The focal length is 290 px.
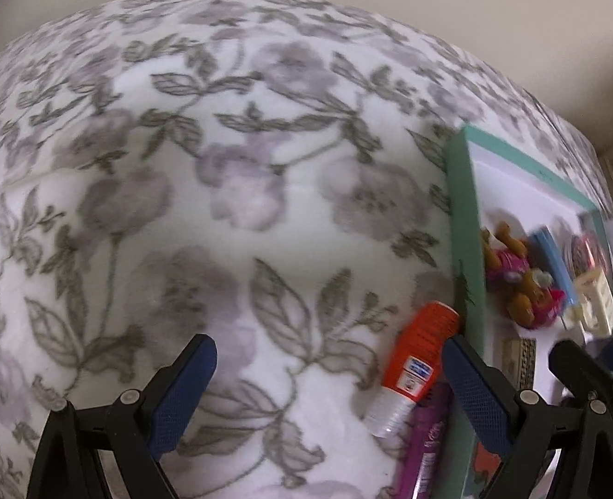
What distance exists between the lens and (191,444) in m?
0.110

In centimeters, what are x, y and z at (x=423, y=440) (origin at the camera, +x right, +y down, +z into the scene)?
(6.1, 10.3, 11.9)

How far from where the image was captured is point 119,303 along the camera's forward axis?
12.7 cm

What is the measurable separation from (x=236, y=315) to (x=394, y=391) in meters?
0.087

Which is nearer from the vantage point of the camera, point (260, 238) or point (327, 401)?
point (327, 401)

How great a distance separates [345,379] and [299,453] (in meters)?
0.048

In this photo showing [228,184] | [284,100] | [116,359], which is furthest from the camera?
[284,100]

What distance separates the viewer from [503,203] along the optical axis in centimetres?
19.0

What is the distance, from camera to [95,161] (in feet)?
0.487

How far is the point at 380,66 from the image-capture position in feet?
0.715

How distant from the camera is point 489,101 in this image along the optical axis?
24.4 centimetres

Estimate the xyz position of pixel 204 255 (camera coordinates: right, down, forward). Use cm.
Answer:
(-5.4, 0.3, 14.3)

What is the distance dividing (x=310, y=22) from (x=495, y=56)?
0.287 metres

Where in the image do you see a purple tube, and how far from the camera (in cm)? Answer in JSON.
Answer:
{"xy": [424, 448], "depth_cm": 11.6}

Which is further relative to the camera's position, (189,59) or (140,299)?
(189,59)

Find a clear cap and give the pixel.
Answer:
(387, 412)

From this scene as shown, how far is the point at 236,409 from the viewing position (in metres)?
0.121

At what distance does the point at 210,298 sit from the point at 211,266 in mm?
17

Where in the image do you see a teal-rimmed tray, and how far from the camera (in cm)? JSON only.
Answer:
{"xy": [460, 199], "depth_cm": 16.6}

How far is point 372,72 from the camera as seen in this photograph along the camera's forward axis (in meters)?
0.213
